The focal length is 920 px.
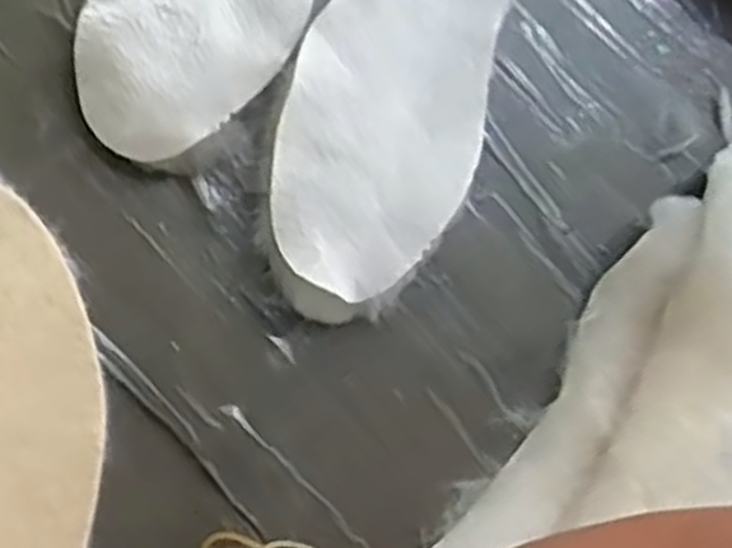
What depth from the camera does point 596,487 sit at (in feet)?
1.320

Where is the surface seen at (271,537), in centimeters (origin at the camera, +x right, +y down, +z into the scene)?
(-4.0, 10.6, 38.0)

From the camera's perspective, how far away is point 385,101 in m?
0.421

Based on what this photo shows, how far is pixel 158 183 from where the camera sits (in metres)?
0.392

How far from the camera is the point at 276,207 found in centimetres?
39.3

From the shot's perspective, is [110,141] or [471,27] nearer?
[110,141]

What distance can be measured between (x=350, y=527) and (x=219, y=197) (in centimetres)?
14.8

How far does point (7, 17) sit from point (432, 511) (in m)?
0.283

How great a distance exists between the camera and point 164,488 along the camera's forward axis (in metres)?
0.375

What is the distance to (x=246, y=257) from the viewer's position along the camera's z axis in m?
0.395

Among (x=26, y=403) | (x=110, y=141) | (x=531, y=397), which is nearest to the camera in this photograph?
(x=26, y=403)

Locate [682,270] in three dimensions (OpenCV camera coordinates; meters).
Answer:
(0.132, -0.003, 0.421)

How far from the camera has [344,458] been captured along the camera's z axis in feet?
1.312

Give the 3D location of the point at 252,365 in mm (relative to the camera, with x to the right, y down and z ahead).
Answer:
(-49, 39, 394)

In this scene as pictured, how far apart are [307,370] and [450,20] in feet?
0.577

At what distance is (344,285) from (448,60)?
12.1 centimetres

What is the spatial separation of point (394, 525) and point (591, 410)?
0.320 feet

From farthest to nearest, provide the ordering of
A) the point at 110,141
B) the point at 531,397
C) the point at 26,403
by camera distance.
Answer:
the point at 531,397 → the point at 110,141 → the point at 26,403

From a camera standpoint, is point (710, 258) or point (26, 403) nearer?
point (26, 403)

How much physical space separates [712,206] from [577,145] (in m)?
0.066

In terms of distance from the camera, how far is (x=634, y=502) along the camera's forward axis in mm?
391

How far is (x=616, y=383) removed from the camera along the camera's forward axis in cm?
41.8
